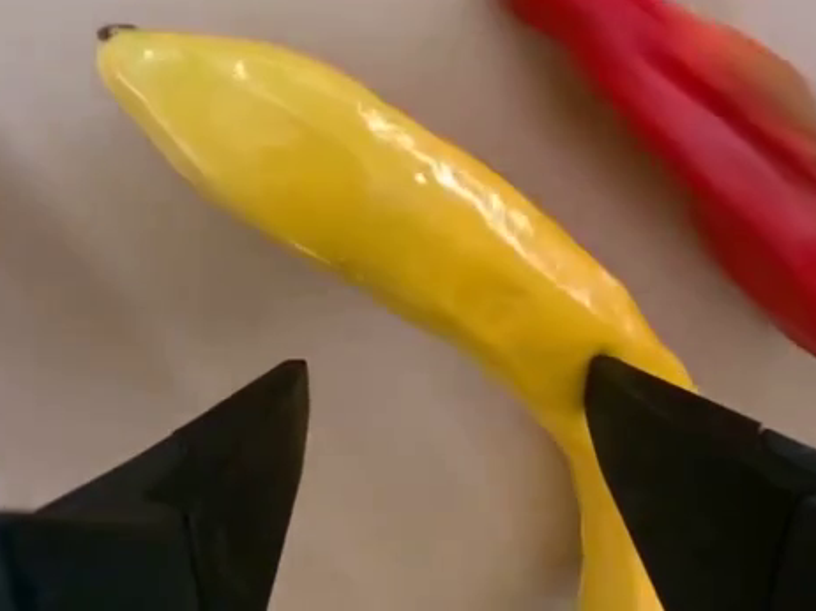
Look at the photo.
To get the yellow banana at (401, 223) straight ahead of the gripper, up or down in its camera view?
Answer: up
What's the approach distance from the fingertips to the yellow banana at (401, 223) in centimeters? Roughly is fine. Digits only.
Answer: 1
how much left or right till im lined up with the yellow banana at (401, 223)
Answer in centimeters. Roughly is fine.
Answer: left 1
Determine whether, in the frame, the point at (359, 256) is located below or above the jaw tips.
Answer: above
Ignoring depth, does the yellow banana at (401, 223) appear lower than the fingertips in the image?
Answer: no
